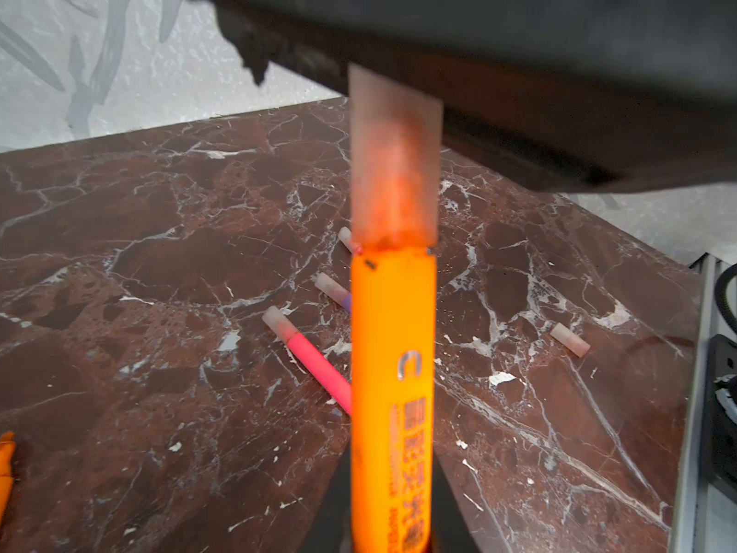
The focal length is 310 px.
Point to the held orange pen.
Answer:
(393, 383)

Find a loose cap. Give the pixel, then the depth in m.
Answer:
[570,340], 0.311 m

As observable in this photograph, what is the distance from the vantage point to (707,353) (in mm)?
332

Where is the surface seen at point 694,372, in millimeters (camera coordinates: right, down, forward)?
(359, 98, 314)

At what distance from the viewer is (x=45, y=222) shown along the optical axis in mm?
330

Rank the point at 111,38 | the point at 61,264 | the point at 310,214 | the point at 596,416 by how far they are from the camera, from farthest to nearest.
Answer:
the point at 111,38
the point at 310,214
the point at 61,264
the point at 596,416

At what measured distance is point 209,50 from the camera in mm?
503

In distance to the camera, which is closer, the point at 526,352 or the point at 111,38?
the point at 526,352

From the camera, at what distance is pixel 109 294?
28.7cm

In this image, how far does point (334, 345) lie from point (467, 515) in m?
0.155

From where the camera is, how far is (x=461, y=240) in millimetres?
406

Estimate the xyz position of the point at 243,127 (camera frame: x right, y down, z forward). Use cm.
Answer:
(-19.8, -22.4, 51.5)

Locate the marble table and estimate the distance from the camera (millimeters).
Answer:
[142,215], 354 millimeters

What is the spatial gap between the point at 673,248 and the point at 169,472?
2.439 ft

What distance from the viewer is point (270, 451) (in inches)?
8.71

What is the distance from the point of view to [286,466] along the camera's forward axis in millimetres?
217

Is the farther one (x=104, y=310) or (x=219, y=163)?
(x=219, y=163)

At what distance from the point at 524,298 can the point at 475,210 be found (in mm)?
160

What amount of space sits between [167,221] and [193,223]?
26 mm

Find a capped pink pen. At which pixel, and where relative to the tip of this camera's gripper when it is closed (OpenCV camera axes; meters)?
[315,364], offset (-0.048, 0.016, 0.160)

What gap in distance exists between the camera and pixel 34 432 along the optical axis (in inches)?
8.46
